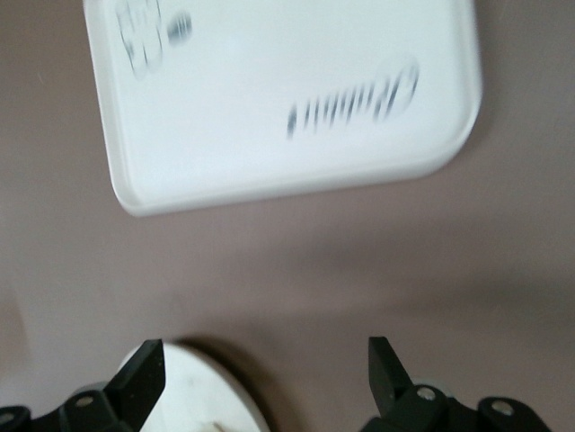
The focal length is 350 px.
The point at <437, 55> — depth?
It's about 0.182 m away.
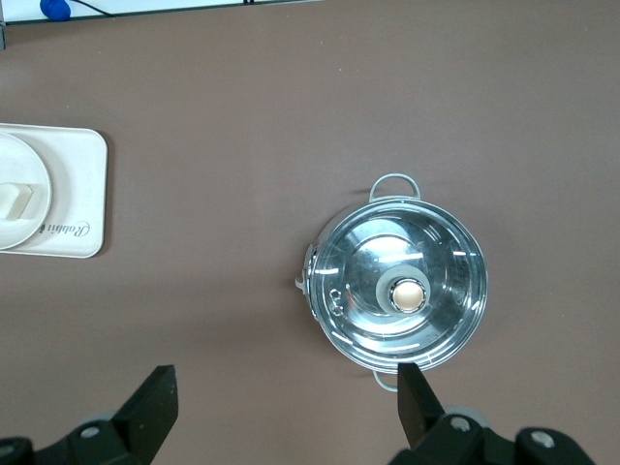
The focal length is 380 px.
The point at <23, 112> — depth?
It's about 0.638 m away.
